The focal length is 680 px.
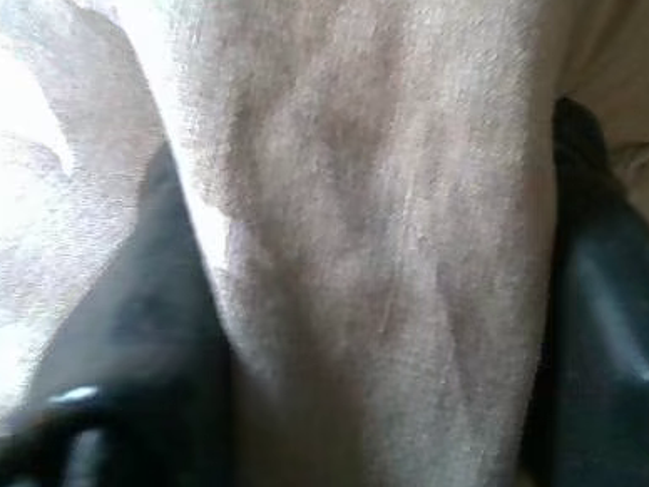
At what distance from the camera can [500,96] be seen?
2.23 inches

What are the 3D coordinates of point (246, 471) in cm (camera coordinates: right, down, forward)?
(-0.7, 2.0, 5.9)

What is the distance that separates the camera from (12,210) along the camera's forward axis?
0.297 ft

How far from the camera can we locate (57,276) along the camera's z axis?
3.48 inches

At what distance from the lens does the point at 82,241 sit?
0.087 m

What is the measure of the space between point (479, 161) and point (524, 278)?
0.036 feet

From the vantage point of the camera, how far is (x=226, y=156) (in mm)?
57

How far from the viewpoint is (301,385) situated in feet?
0.190

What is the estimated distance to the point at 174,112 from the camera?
58 mm

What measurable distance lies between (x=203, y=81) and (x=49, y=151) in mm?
42

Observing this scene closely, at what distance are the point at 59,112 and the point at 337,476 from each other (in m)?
0.061

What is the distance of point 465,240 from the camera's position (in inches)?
2.27

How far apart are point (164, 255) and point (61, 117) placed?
0.139 ft

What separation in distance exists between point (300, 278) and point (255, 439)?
0.048 ft

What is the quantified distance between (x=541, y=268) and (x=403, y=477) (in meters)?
0.023

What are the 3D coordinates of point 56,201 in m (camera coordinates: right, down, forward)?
(-0.035, -0.006, 0.089)

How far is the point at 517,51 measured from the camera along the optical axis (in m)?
0.056

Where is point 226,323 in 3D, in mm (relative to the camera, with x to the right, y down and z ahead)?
(-8, 7, 56)
